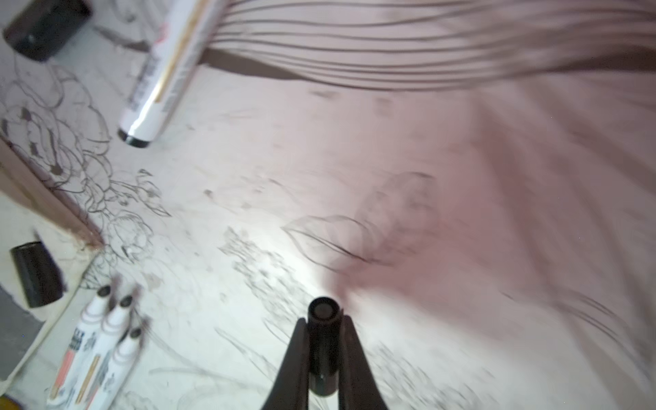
| straight-line distance the small black plastic cylindrical cap located at (322,341) to the spot at (77,378) | 7.3 inches |
| the small black plastic cylindrical cap located at (322,341) camera range | 3.2 inches |
| true distance the spot at (193,267) to the spot at (132,221) | 1.6 inches |
| the spot at (77,378) distance to camera | 6.0 inches |
